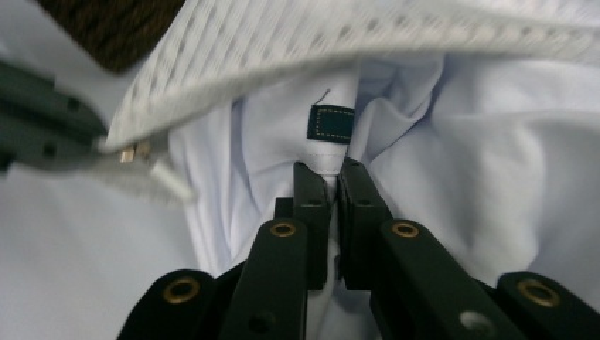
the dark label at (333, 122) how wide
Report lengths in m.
0.013 meters.
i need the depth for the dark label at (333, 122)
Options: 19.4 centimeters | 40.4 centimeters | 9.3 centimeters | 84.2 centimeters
9.3 centimeters
